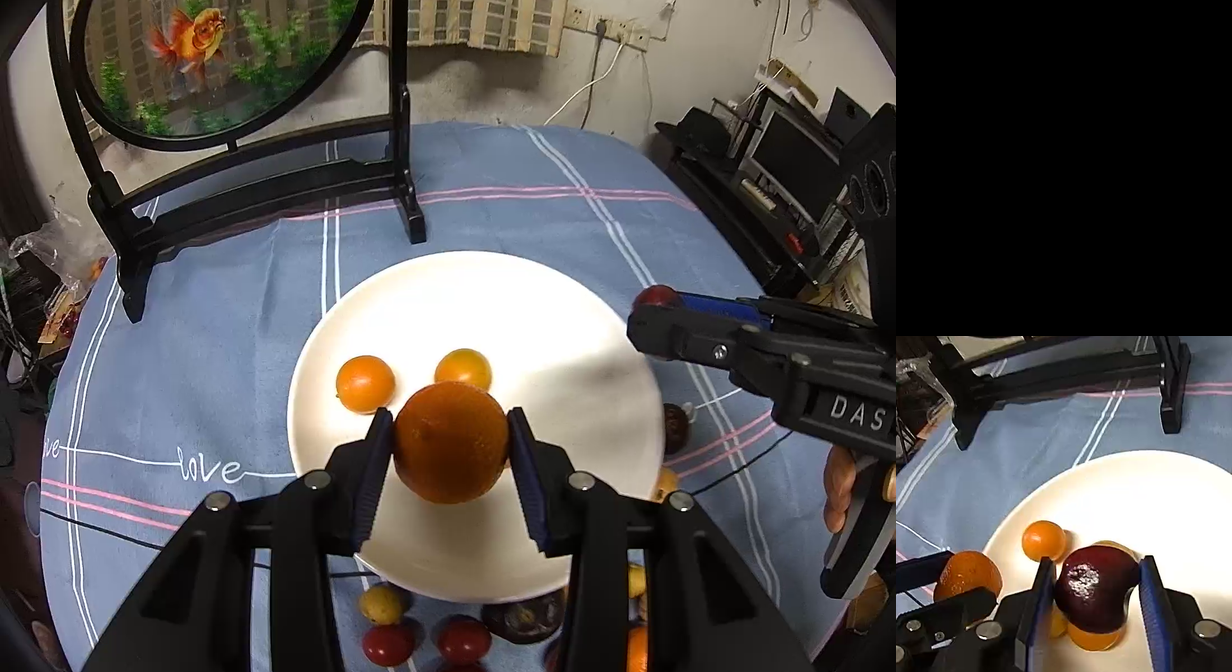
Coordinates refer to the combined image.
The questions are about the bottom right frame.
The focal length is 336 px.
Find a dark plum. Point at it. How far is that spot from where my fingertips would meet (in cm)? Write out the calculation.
Where the fingertips would meet: at (1102, 574), depth ~ 12.9 cm
Dark plum: at (1095, 589), depth ~ 10.0 cm
Ahead = object depth - fingertip depth = 10.0 - 12.9 = -2.9 cm
Right of the fingertips ~ -0.2 cm
Down from the fingertips ~ -0.3 cm
Total distance = sqrt(ahead**2 + right**2 + down**2) = sqrt((-2.9)**2 + (-0.2)**2 + (-0.3)**2) = 2.9 cm
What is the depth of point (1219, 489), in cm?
25.1
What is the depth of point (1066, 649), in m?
0.24
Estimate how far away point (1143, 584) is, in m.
0.11
